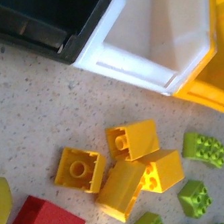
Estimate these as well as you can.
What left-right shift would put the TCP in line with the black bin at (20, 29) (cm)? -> 8.3 centimeters left.
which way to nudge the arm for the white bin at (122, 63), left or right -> From what I can see, left.
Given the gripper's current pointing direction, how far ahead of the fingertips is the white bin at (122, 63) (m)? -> 0.156 meters or so.
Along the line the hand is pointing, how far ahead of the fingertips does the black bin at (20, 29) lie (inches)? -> 4.5 inches.
